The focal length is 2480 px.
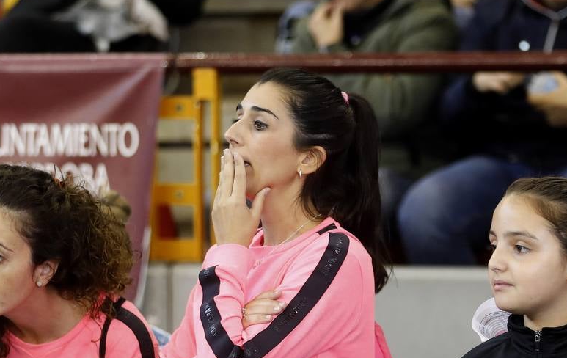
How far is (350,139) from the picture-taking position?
6163 millimetres

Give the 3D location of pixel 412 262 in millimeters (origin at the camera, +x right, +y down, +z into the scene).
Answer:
(502, 324, 9646)

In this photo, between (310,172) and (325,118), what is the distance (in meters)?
0.15

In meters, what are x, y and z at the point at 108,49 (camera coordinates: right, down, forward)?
(-0.84, -0.62, 11.91)

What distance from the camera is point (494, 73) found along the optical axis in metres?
9.59

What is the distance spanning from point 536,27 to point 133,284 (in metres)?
2.42

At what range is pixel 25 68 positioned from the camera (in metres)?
9.35

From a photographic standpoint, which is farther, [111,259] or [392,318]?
[392,318]

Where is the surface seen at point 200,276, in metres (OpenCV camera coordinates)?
(-0.19, 0.23, 5.74)

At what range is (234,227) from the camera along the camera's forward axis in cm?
578

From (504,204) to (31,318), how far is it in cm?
151

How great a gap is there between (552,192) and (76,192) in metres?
1.63

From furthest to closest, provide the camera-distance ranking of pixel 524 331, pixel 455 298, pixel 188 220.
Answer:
pixel 188 220
pixel 455 298
pixel 524 331

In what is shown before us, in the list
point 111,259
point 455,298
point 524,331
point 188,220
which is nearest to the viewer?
point 524,331

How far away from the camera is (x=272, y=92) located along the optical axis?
6.05 metres

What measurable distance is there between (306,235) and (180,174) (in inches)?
223

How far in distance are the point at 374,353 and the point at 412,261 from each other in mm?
3675

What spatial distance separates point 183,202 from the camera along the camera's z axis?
9507 mm

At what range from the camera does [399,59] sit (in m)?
9.16

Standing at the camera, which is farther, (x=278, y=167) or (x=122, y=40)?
(x=122, y=40)

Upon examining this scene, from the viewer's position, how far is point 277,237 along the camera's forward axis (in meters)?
6.11

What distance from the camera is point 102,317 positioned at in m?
6.58

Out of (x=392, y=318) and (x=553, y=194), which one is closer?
(x=553, y=194)
